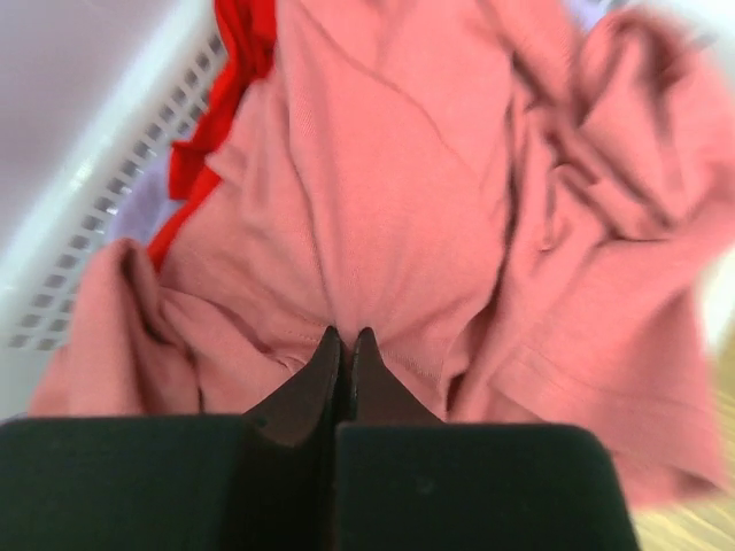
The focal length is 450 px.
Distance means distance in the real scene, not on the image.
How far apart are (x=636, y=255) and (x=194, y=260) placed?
16.5cm

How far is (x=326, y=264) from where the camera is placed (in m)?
0.14

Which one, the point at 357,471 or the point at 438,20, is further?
the point at 438,20

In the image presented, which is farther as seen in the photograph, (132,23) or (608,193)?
(132,23)

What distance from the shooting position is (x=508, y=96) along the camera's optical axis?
162 mm

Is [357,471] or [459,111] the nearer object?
[357,471]

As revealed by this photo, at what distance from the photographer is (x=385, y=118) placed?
15.4cm

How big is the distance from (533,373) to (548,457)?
0.459 feet

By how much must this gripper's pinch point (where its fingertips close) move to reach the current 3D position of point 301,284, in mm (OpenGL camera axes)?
(-17, 18, -2)

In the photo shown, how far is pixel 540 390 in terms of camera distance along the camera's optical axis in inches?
6.33

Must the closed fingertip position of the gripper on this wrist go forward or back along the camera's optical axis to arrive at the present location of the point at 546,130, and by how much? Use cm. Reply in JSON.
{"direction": "forward", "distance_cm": 2.4}

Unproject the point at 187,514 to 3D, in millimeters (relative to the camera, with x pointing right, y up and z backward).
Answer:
(-12, -15, -29)

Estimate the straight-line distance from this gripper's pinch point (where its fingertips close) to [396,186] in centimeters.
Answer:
5.2

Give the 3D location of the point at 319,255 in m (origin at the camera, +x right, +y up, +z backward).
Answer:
(-0.016, 0.008, -0.145)

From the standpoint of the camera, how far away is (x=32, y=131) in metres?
0.18

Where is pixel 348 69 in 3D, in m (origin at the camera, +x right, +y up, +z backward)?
(-0.008, 0.074, -0.156)

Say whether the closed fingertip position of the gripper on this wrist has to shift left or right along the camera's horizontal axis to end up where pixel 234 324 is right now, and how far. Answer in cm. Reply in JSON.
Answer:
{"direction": "left", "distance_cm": 4.2}

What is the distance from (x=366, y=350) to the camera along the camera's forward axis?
11.9 cm

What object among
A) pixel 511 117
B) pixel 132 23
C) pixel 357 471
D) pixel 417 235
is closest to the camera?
pixel 357 471

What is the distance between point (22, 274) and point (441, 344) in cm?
18.0

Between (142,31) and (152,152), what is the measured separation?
52 millimetres

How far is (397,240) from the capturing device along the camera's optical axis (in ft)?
0.48

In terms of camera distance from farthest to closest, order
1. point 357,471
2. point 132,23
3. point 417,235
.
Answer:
point 132,23, point 417,235, point 357,471

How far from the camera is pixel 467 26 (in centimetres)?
15.9

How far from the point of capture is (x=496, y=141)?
16.2cm

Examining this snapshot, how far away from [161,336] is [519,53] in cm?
16.8

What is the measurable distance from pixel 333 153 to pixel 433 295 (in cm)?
5.8
